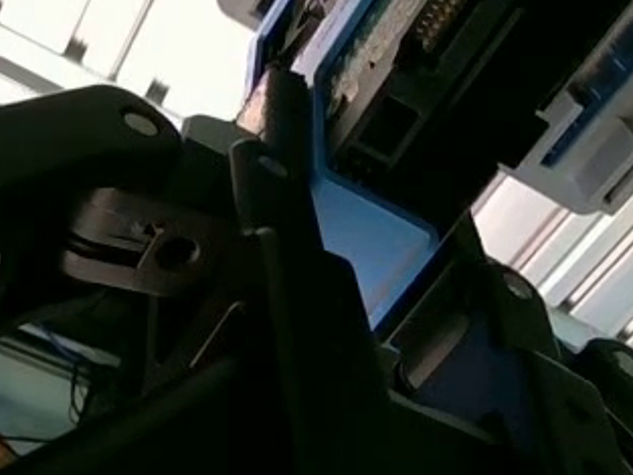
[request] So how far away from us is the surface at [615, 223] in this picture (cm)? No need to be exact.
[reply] 40 cm.
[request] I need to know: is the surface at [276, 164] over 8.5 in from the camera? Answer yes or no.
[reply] No.
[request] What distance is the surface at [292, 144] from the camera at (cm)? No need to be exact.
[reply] 13 cm.
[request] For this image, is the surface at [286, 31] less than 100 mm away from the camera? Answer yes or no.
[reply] No.
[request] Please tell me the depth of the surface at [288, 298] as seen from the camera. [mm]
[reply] 91 mm.
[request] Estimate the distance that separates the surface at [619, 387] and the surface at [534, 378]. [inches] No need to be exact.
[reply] 1 in.
